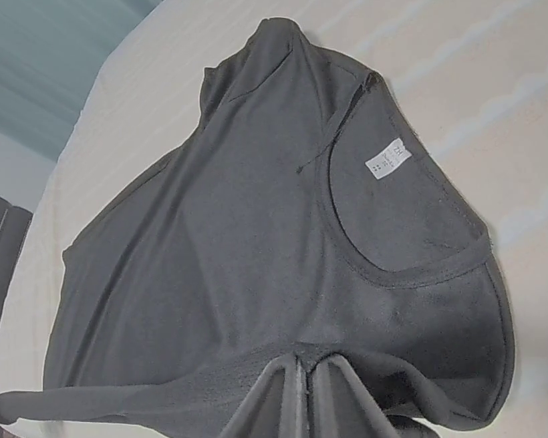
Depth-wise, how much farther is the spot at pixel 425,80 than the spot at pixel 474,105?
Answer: 35 mm
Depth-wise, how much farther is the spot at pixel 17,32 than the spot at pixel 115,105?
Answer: 661 mm
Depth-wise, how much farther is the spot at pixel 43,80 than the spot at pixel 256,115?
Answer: 1444 mm
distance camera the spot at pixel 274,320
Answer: 252 mm
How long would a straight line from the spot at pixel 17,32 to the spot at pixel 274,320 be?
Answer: 2200 mm
